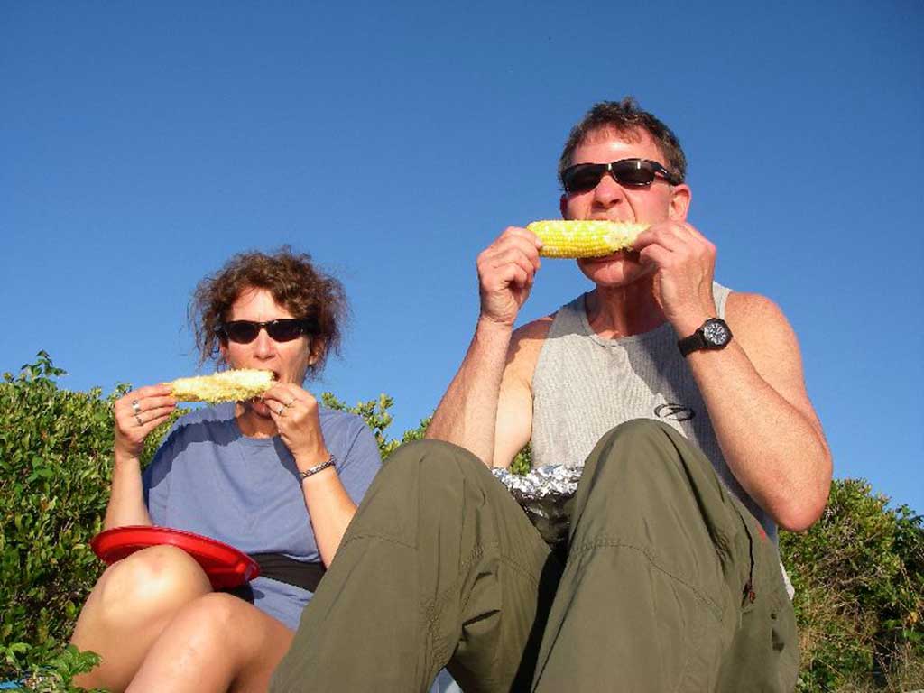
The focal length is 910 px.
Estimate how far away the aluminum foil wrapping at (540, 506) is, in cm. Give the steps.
Edge pixels: (492, 472), (582, 472)
True size ≈ 21.8 cm
Size in the image = 582 - 492 = 90 px
Depth = focal length * true size / size in the image = 910 * 21.8 / 90 = 220.4 cm
